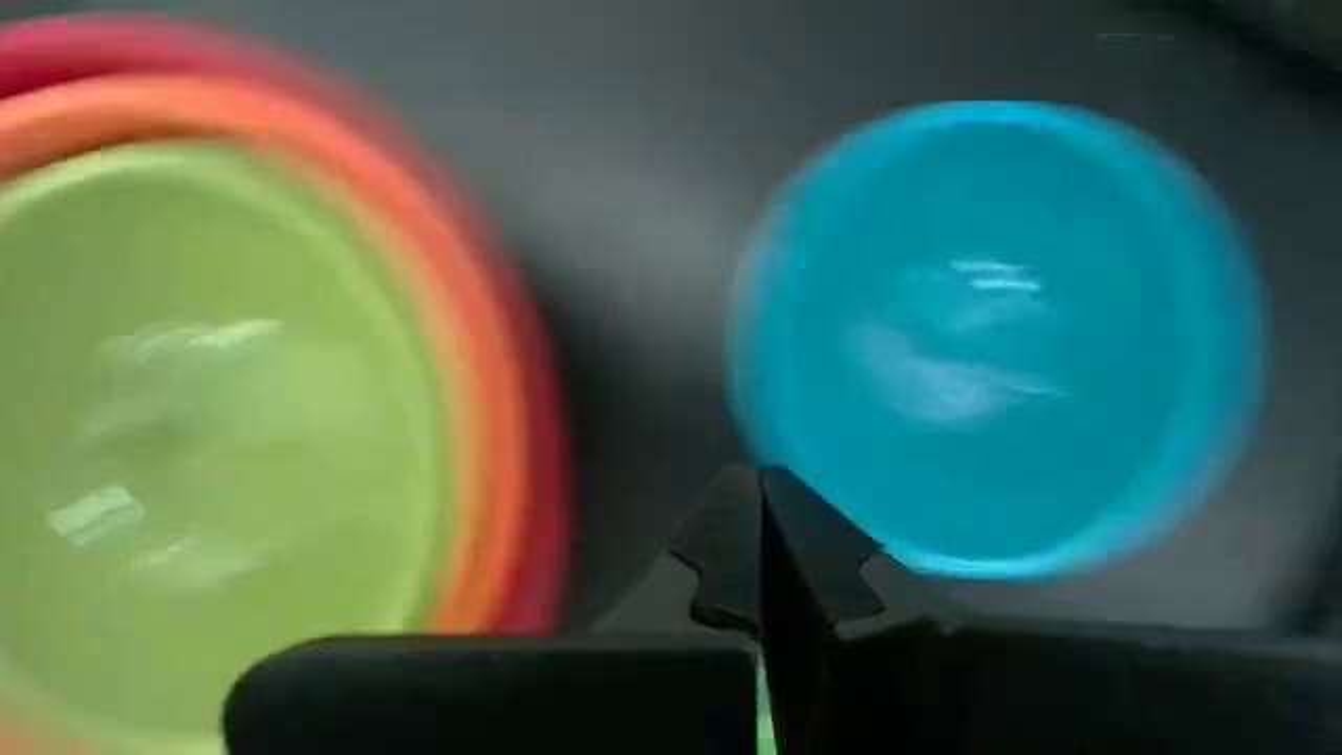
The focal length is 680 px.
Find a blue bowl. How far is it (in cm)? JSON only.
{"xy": [999, 347], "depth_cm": 25.0}
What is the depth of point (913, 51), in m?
0.277
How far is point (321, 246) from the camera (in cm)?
21.5
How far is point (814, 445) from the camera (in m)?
0.248
